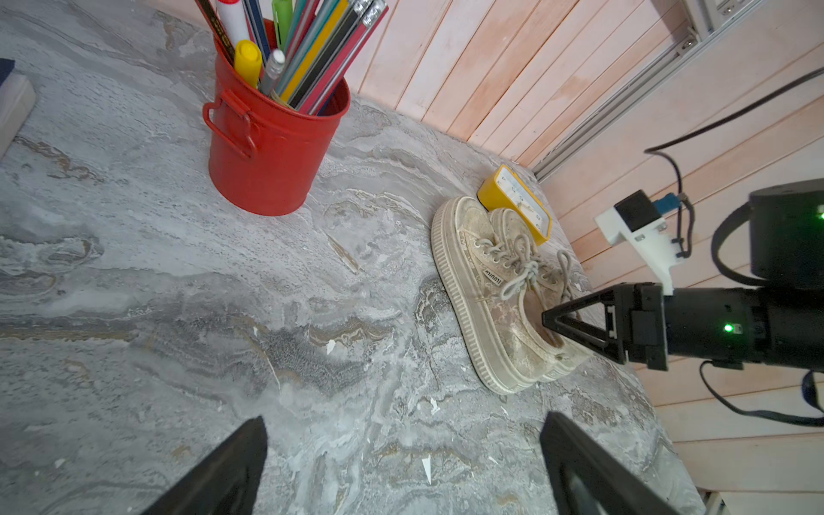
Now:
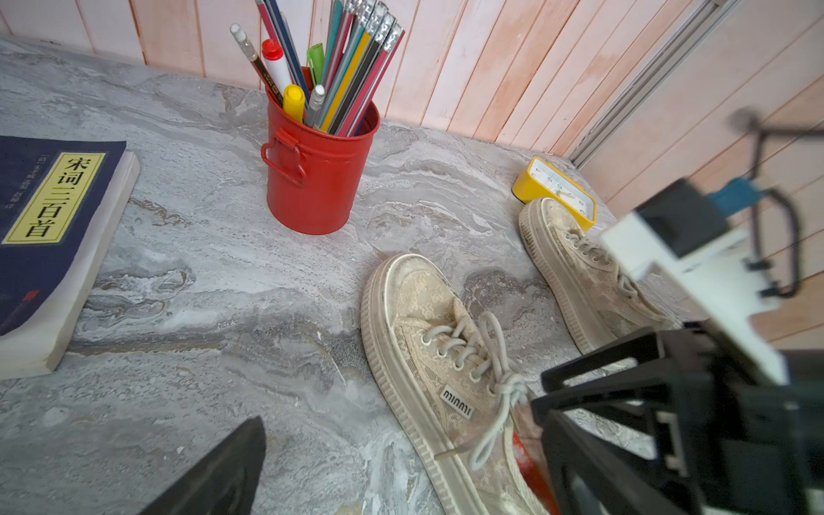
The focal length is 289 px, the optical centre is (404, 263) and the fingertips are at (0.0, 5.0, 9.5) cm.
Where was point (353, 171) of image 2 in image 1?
[313, 154]
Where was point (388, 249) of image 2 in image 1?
[344, 241]
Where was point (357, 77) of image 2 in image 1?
[328, 48]
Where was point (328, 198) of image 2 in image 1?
[281, 177]
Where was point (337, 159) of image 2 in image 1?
[296, 137]
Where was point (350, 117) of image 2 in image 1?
[315, 92]
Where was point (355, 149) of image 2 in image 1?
[317, 130]
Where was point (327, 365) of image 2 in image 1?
[261, 366]
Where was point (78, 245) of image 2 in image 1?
out of view
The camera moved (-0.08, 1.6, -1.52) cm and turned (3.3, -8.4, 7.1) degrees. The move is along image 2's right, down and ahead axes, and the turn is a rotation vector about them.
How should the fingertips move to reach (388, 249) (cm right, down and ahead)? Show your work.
Match in image 1: (344, 241)
Lens distortion: small
With the camera's turn undone = (344, 241) rotated by (-3.3, 8.4, -7.1) degrees = (386, 263)
Shift in y = 263 - 249 = 14 px
Pixels from centre = 263 - 263 = 0 px
Depth = (focal length * move down - pixels from centre * move ahead) / shift = (289 * 1.6 - 0 * (-1.52)) / 14 = (462.4 - 0) / 14 = 462.4 / 14 = 33.0 cm
Right of the camera ~ -1.9 cm
Down from the camera ~ -1.4 cm
Offset = (right, down, depth) - fingertips = (-1.9, -1.4, 33.0) - (0.0, 5.0, 9.5) = (-1.9, -6.4, 23.5) cm
If I closed now, would that point be between the fingertips? no
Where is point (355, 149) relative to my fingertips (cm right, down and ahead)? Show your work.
Match in image 1: (317, 130)
Lens distortion: small
With the camera's turn undone = (317, 130) rotated by (-3.3, 8.4, -7.1) degrees = (349, 162)
Shift in y = 162 - 149 = 13 px
Pixels from centre = 162 - 263 = -101 px
Depth = (focal length * move down - pixels from centre * move ahead) / shift = (289 * 1.6 - (-101) * (-1.52)) / 13 = (462.4 - 153.52) / 13 = 308.88 / 13 = 23.8 cm
Right of the camera ~ -4.1 cm
Down from the camera ~ -8.7 cm
Offset = (right, down, depth) - fingertips = (-4.1, -8.7, 23.8) - (0.0, 5.0, 9.5) = (-4.1, -13.7, 14.3) cm
If I closed now, would that point be between the fingertips? no
